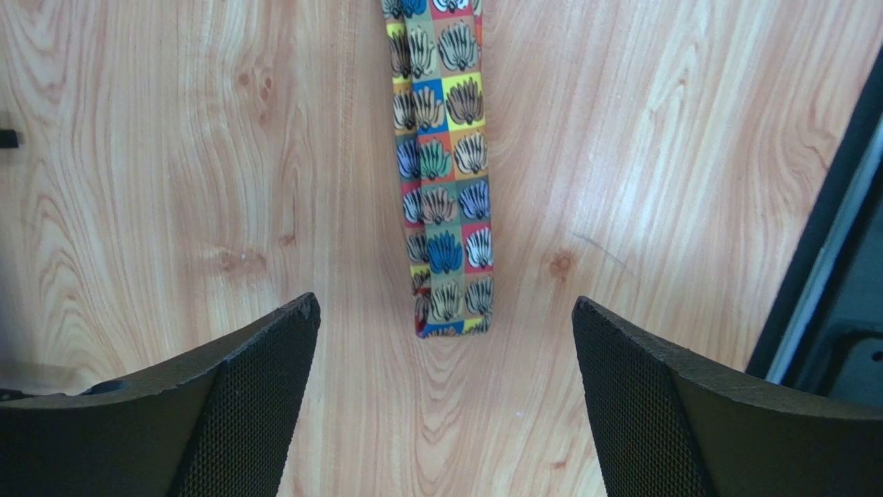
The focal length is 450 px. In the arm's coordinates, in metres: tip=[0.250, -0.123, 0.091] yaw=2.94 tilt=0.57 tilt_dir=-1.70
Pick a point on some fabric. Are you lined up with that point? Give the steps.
Fabric: at (433, 26)
Where the gripper would land: (453, 248)
Error right in the image ≈ -0.011 m
Error up in the image ≈ 0.098 m
Image right, in the arm's axes = (cos(yaw), sin(yaw)) = (cos(2.94), sin(2.94)) = (-0.980, 0.200)
Image up, in the arm's axes = (-sin(yaw), cos(yaw)) = (-0.200, -0.980)
Move = error right × image right + error up × image up = -0.011 × (-0.980, 0.200) + 0.098 × (-0.200, -0.980) = (-0.009, -0.098) m
Goal = tip + move = (0.250, -0.123) + (-0.009, -0.098) = (0.241, -0.221) m
Distance to move = √((-0.009)² + (-0.098)²) = 0.098 m
Lined up (within 0.02 m)? 0.098 ≥ 0.02, so no
